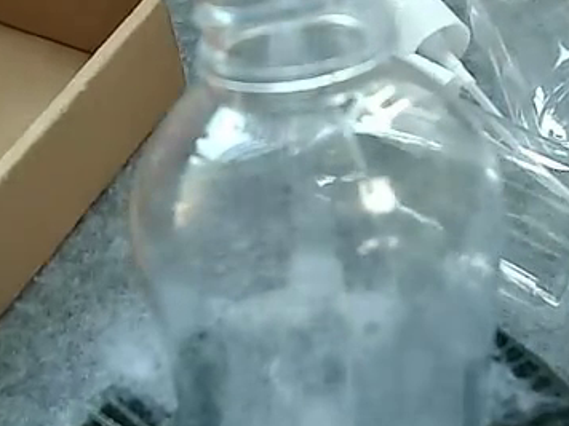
### Which sits in front relative to the camera, the surface at (168,90) or the surface at (83,388)?
a: the surface at (168,90) b: the surface at (83,388)
b

### How far is the surface at (83,388) from the surface at (115,174)?
a: 11.6 centimeters b: 7.5 centimeters
b

### Need depth of the surface at (115,184) from the camera.
a: 15.4 centimeters b: 9.9 centimeters c: 23.9 centimeters
c

### How much distance separates the camera from the surface at (125,37)?
a: 21.9 centimeters b: 11.3 centimeters
a

### Depth reading at the surface at (414,8)?
a: 24.0 centimeters b: 12.5 centimeters c: 88.2 centimeters d: 46.0 centimeters
a

